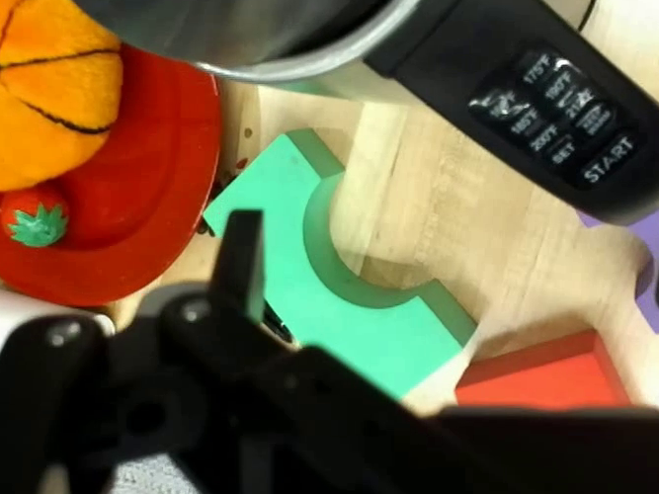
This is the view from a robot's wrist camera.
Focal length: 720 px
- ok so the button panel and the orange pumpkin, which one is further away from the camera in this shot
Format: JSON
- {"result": "orange pumpkin"}
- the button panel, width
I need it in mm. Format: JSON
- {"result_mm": 24}
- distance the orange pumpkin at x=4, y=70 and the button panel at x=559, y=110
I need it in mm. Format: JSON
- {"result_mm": 321}
